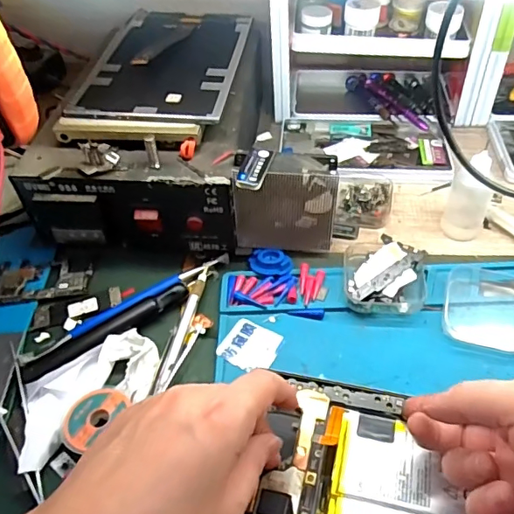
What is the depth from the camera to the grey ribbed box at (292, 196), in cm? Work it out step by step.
Edge pixels: (233, 200), (336, 200)
True size parallel to the image plane: about 8.5 cm
Apparent size = 336 - 233 = 103 px
Focal length: about 500 px
Depth = focal length * true size / apparent size = 500 * 8.5 / 103 = 41.3 cm
